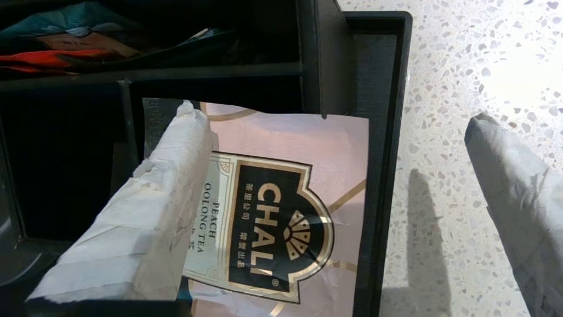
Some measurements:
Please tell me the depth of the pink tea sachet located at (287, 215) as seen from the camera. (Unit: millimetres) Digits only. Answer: 123
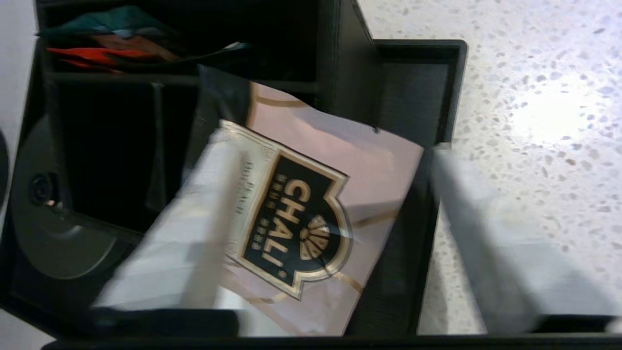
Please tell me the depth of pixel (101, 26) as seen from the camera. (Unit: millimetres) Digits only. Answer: 144
